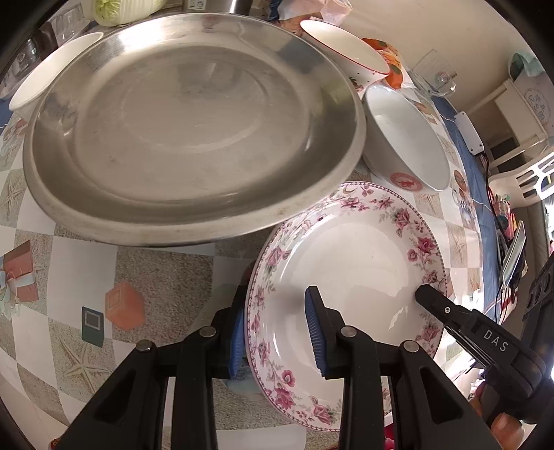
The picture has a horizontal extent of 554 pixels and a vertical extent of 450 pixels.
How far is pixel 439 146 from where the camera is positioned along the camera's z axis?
16.0 centimetres

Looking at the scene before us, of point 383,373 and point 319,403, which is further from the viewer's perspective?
point 319,403

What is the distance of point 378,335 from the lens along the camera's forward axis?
0.465ft

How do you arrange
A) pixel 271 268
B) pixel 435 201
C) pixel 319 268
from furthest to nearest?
1. pixel 435 201
2. pixel 319 268
3. pixel 271 268

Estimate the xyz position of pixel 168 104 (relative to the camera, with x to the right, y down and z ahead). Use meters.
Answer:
(-0.073, -0.090, 0.109)

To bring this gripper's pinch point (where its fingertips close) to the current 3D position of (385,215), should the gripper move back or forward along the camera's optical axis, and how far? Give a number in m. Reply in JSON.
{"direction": "forward", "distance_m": 0.021}

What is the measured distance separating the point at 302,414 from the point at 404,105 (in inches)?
11.10

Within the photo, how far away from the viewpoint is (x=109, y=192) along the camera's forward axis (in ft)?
0.28

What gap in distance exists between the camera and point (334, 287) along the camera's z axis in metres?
0.14

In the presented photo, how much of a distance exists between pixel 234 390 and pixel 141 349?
78 millimetres

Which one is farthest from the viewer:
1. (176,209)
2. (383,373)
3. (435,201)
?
(435,201)

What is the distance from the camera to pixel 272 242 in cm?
10.8

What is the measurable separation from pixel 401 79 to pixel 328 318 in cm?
38.5

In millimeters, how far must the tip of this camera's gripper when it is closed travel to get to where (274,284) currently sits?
12

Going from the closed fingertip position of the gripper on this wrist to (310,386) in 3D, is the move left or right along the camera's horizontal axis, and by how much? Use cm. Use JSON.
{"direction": "right", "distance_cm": 2.3}

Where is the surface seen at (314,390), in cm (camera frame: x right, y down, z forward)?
(2.6, 10.2, 11.4)

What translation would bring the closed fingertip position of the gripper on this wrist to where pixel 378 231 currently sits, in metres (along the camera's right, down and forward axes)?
(0.082, -0.040, 0.026)

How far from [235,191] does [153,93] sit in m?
0.10

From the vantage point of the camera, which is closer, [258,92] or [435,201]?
[258,92]

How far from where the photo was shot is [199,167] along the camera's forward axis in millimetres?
106

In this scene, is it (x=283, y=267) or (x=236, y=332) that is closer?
(x=236, y=332)

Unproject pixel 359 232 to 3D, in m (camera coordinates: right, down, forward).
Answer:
(0.063, -0.004, 0.151)

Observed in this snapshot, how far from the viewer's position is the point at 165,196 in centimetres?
9.7

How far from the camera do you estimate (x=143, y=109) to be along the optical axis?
0.335ft

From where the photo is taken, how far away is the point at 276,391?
0.318 ft

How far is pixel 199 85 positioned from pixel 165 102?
30mm

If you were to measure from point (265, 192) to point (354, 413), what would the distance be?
0.330ft
